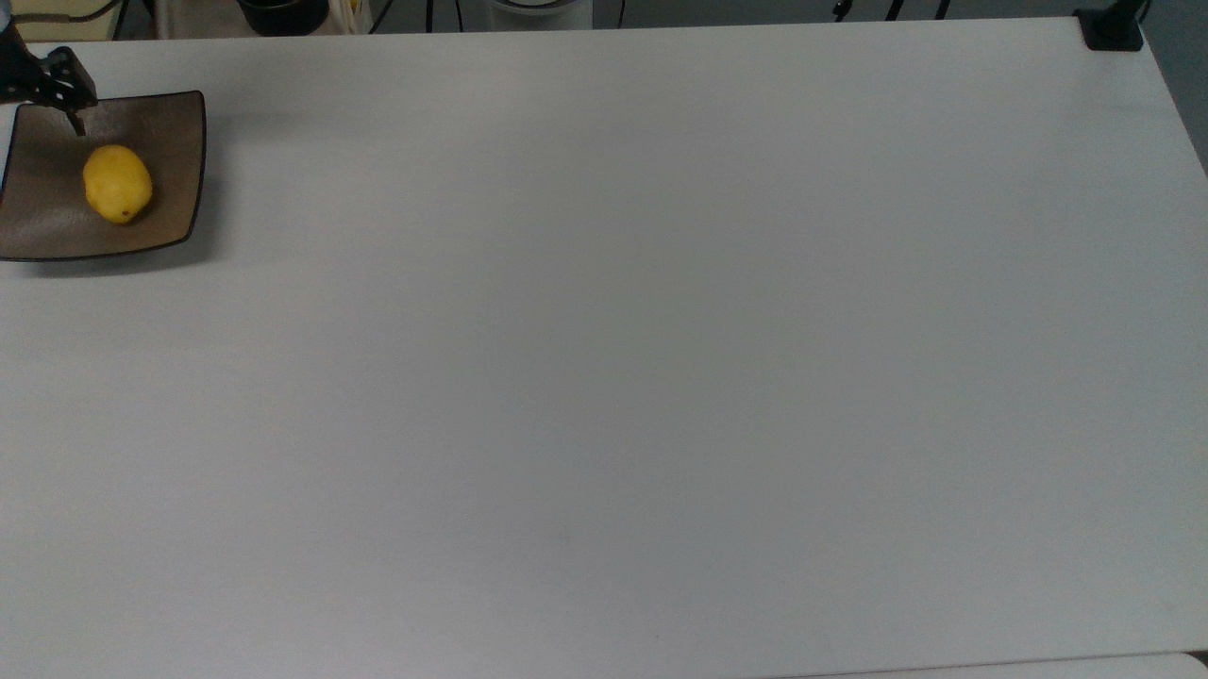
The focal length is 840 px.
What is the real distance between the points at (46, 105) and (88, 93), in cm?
3.8
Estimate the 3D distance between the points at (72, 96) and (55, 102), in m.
0.02
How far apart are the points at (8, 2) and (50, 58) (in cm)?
7.9
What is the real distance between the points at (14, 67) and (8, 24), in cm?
3.9
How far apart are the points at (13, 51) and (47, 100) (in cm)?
7.2
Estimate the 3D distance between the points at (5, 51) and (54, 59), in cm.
5.7
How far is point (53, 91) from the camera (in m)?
0.83
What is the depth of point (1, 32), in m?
0.73
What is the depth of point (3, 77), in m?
0.76
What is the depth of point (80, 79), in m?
0.82
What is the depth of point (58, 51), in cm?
80.3
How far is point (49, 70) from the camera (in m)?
0.80
